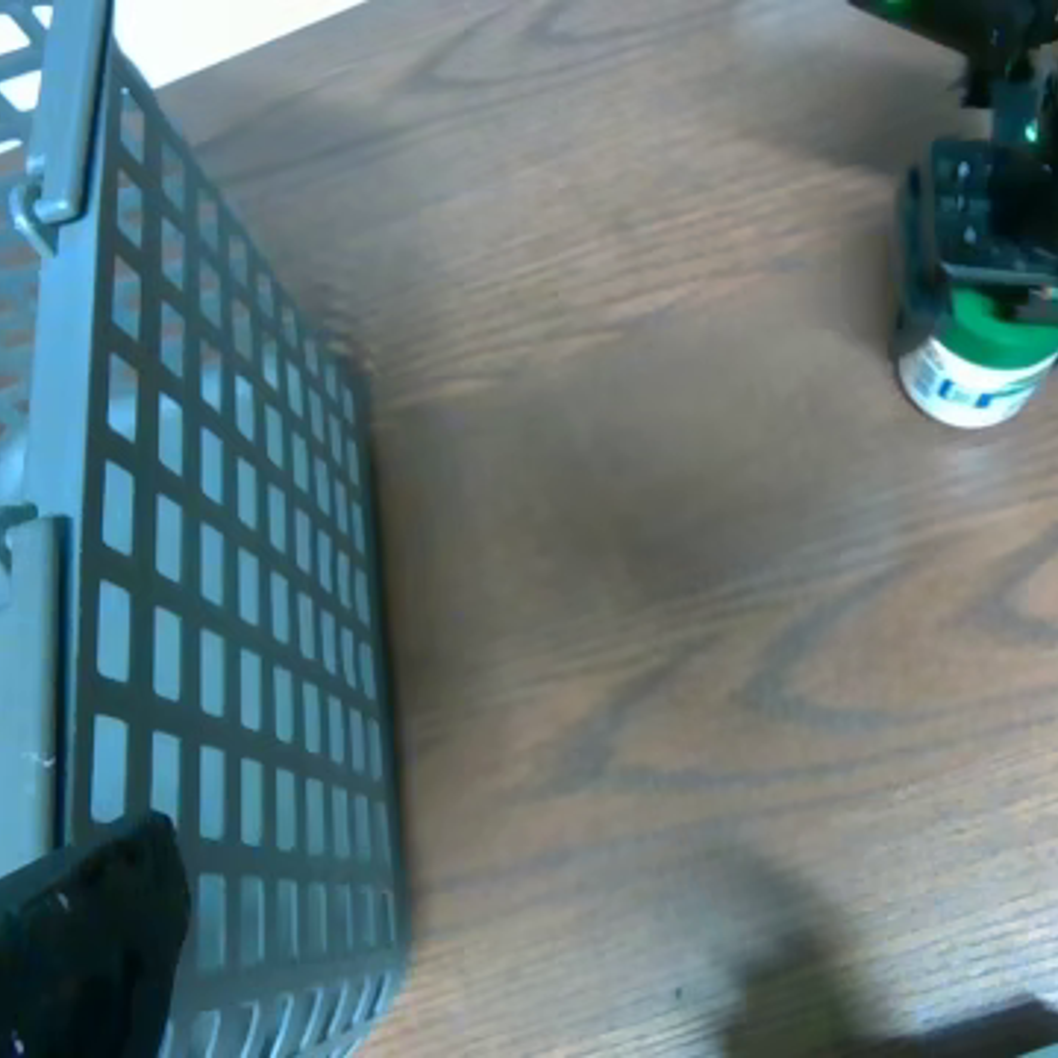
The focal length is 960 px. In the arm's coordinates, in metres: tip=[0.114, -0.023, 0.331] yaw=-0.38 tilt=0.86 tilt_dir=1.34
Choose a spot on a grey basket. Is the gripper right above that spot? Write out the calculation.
Grey basket: at (48, 642)
Where the gripper would land: (796, 914)
Error right in the image ≈ -0.141 m
Error up in the image ≈ 0.048 m
Image right, in the arm's axes = (cos(yaw), sin(yaw)) = (cos(-0.38), sin(-0.38)) = (0.929, -0.371)
Image up, in the arm's axes = (-sin(yaw), cos(yaw)) = (0.371, 0.929)
Move = error right · image right + error up · image up = -0.141 · (0.929, -0.371) + 0.048 · (0.371, 0.929) = (-0.113, 0.097) m
Target = tip + move = (0.114, -0.023) + (-0.113, 0.097) = (0.001, 0.074) m
Length of the move = √((-0.113)² + 0.097²) = 0.149 m
Lined up (within 0.02 m)? 0.149 ≥ 0.02, so no
